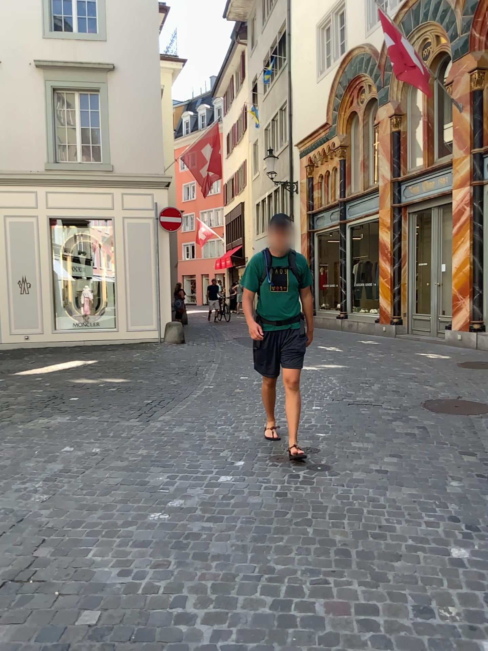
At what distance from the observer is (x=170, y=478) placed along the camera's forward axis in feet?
12.3

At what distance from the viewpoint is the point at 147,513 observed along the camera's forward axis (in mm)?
3162

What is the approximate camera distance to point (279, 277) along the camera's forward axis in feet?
13.9

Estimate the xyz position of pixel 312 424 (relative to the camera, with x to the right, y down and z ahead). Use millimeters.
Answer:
(617, 923, 4945)

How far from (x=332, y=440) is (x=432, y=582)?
2130 mm

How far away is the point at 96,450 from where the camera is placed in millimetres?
4430

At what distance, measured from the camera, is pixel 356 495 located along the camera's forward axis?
336cm

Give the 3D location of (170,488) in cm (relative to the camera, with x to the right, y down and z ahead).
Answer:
(-49, 108, 356)

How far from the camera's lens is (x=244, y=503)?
129 inches

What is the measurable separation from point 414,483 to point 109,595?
210cm

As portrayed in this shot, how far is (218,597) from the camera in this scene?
7.52 feet

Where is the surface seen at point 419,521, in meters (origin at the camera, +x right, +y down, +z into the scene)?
(0.96, 1.09, 3.00)

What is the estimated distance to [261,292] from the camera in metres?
4.27

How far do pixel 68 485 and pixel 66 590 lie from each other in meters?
1.32

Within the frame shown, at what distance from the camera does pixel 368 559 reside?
2.58 m

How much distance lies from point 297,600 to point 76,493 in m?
1.83
